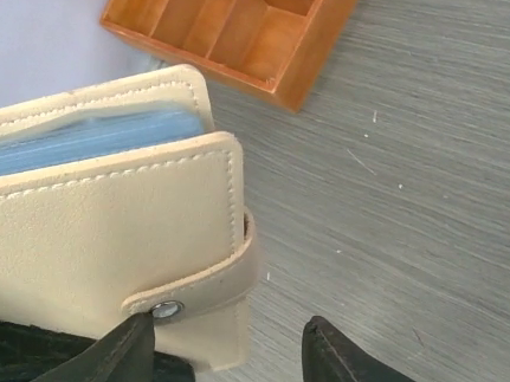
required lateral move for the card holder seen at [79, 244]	left
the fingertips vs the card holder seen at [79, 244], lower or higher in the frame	lower
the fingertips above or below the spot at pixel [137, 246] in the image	below
